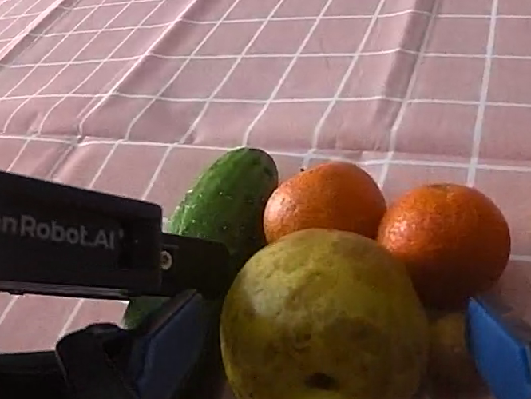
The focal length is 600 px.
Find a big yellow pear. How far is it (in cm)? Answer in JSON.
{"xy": [325, 326], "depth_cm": 14.4}
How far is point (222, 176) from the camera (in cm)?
23.9
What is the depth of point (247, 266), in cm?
16.8
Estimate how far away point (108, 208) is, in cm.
11.2
